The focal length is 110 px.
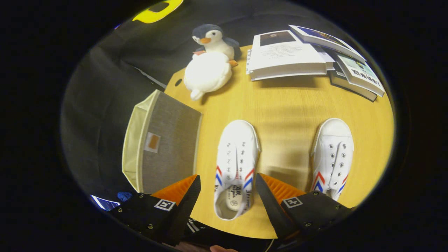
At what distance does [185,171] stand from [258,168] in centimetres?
18.3

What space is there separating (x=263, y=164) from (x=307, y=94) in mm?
206

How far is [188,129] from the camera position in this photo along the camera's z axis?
0.296m

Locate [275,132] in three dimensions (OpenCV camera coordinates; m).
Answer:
(0.100, 0.004, 0.224)

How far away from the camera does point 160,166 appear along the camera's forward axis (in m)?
0.209

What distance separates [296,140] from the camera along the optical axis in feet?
0.648

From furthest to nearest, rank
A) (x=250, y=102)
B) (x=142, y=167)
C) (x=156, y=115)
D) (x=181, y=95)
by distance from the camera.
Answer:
(x=181, y=95) > (x=250, y=102) > (x=156, y=115) > (x=142, y=167)

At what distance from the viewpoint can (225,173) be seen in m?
0.203

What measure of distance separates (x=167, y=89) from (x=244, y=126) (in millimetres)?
627

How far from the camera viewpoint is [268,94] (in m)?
0.256

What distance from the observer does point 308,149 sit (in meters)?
0.178

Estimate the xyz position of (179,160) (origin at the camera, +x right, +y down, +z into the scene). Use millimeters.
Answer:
(-117, 84, 258)

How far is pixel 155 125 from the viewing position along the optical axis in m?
0.211

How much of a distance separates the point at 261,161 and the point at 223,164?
3.09 inches

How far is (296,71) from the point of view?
0.164m

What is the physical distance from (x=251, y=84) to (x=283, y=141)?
19.6 cm

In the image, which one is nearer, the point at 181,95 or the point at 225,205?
the point at 225,205

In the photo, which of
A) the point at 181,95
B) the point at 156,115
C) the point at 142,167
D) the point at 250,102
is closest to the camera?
the point at 142,167

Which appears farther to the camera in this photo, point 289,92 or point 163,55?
point 163,55

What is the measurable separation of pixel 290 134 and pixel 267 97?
0.385 ft

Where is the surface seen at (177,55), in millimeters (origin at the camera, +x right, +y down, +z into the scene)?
(-317, -543, 524)

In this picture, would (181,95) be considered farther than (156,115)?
Yes

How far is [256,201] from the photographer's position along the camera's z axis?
18.9 cm
